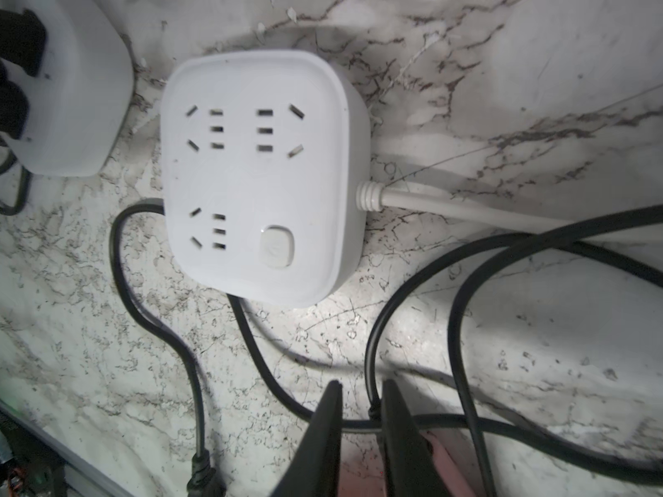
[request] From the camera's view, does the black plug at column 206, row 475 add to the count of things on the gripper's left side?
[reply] Yes.
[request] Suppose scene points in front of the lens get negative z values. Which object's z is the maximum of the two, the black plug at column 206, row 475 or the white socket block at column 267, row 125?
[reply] The white socket block.
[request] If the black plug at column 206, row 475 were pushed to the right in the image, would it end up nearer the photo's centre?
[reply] Yes.
